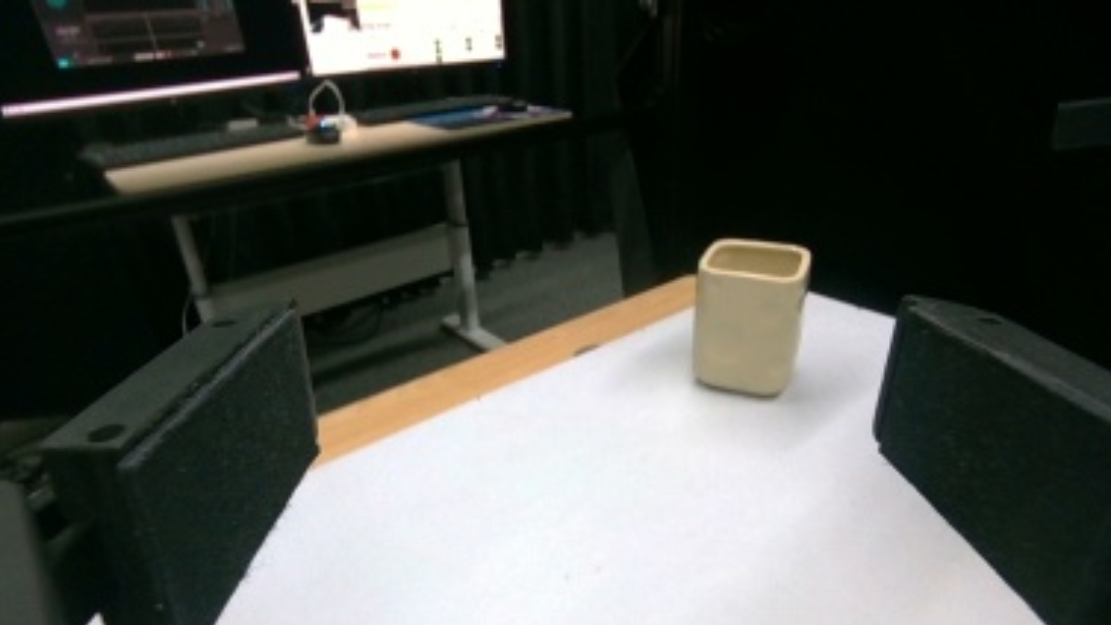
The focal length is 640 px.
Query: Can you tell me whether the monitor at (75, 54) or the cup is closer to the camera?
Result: Measured from the camera, the closer of the monitor at (75, 54) and the cup is the cup.
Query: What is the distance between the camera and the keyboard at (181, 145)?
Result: From where the picture was taken, the keyboard at (181, 145) is about 1.3 meters away.
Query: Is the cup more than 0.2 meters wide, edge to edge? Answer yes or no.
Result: no
